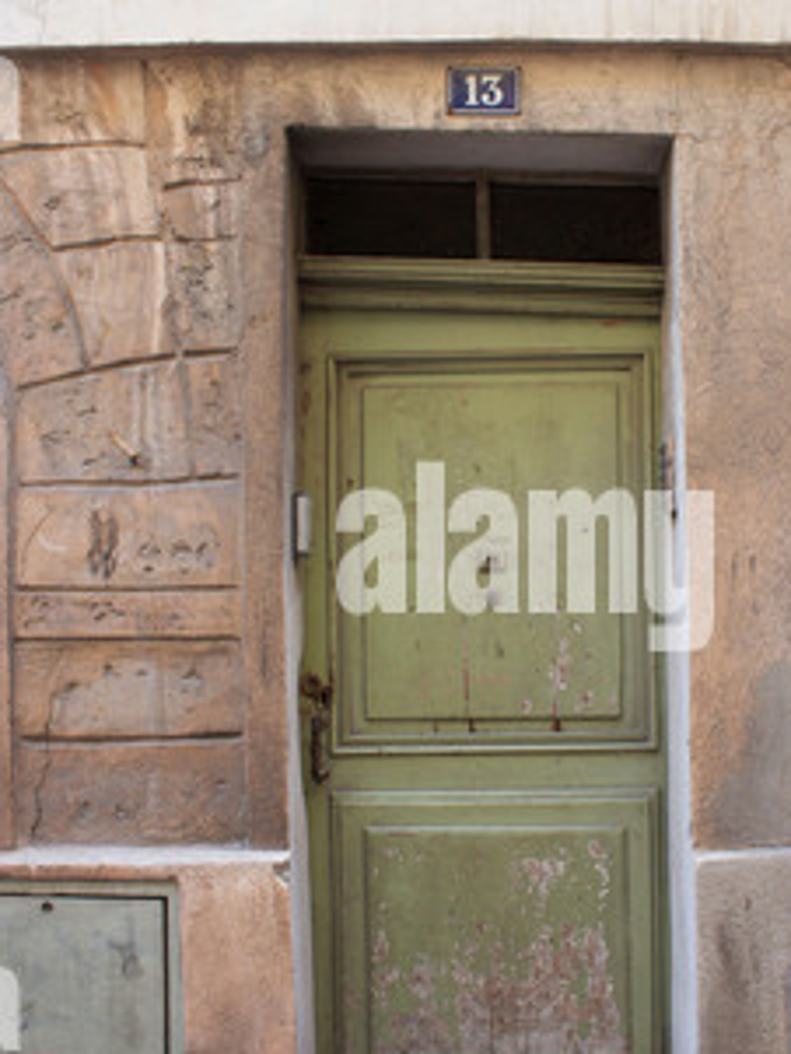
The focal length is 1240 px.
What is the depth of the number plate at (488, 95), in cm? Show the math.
Opposite edges: (446, 92), (520, 92)
True size ≈ 21.1 cm
Apparent size = 520 − 446 = 74 px
Distance = focal length × true size ÷ apparent size = 1240 × 21.1 ÷ 74 = 353.6 cm
